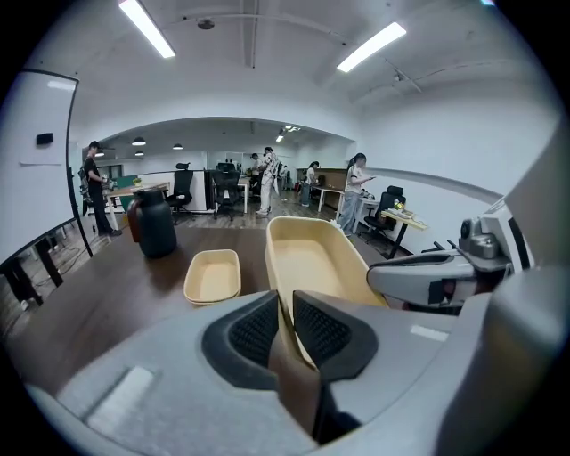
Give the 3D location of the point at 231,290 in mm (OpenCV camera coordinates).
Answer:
(-119, 149, 279)

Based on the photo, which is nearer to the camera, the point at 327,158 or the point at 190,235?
the point at 190,235

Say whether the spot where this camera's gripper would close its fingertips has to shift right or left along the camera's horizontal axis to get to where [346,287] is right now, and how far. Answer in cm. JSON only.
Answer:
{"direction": "right", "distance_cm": 7.1}

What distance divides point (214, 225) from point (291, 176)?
4127 mm

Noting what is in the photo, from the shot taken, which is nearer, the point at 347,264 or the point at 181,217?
the point at 347,264

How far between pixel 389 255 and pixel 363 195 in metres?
1.364

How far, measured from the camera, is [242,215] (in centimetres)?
292.2

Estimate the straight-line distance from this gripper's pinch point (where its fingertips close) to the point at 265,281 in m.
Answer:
0.247

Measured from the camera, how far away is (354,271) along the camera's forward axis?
0.148m

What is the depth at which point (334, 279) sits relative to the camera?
157 mm

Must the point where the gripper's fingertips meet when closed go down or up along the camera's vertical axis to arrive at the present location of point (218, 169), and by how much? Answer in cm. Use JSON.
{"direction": "up", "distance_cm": 106.0}

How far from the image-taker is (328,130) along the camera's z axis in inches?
101.63

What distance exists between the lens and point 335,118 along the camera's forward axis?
2.482 m

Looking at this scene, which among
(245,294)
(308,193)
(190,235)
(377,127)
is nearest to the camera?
(245,294)

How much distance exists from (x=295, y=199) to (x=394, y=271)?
17.305 ft

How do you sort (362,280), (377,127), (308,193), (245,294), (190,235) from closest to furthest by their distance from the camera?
(362,280)
(245,294)
(190,235)
(377,127)
(308,193)

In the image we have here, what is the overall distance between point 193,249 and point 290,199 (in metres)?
4.938

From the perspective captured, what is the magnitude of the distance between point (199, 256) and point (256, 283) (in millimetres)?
165

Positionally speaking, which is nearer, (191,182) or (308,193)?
(191,182)

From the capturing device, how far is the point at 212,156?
4.440 meters

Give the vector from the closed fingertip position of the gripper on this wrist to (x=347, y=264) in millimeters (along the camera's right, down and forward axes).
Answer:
(73, -4, 45)

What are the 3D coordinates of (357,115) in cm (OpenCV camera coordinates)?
(184.5, -273.9, 250.6)

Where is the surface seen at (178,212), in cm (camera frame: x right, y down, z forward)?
(-245.0, -31.6, 268.9)

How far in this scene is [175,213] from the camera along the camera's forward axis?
8.659ft

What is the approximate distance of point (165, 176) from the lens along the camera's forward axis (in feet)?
7.314

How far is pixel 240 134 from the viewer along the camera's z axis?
4177 millimetres

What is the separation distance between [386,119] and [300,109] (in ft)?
6.073
